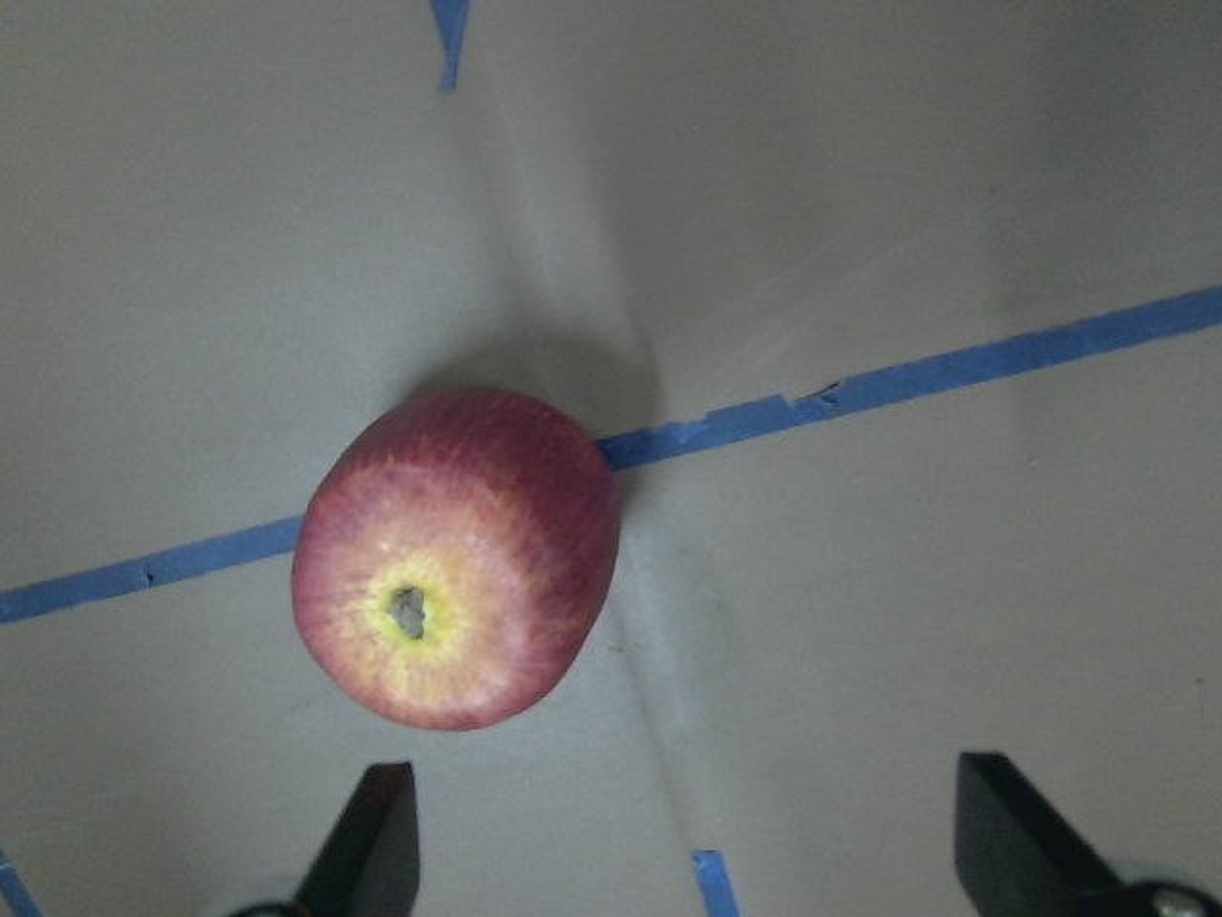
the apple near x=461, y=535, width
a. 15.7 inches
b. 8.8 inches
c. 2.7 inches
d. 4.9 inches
c
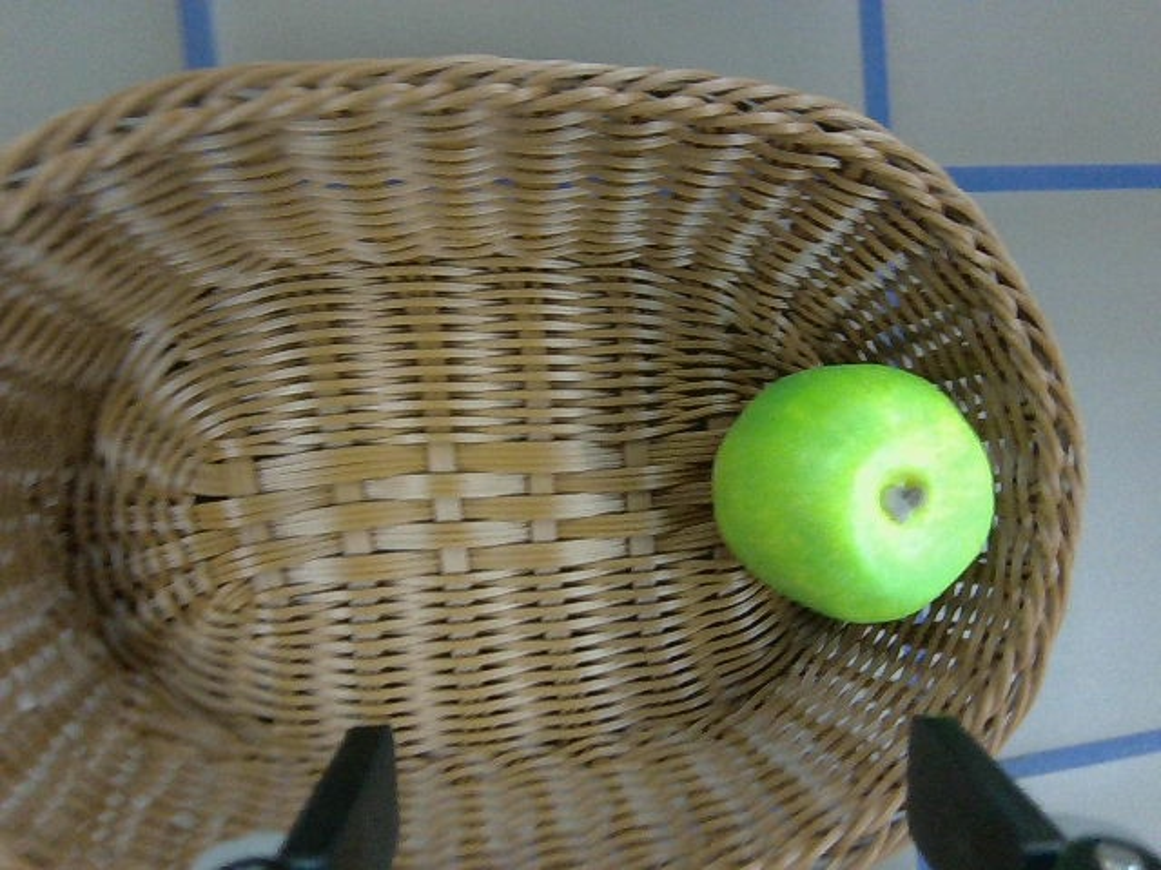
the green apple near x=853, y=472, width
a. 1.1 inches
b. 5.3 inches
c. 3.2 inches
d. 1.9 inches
c
